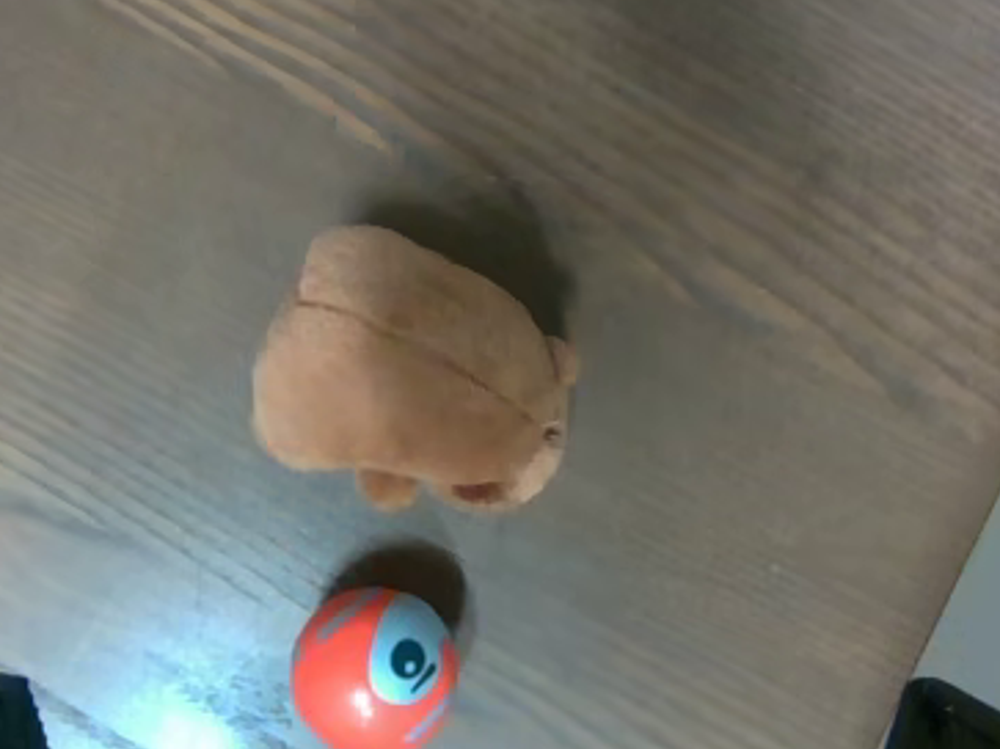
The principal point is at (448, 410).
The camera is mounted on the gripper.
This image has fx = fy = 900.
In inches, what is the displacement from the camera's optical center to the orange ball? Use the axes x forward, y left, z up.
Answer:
[11.5, 1.0, -3.2]
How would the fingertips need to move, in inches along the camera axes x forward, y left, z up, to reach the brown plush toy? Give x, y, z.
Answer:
[6.6, 0.3, 1.7]
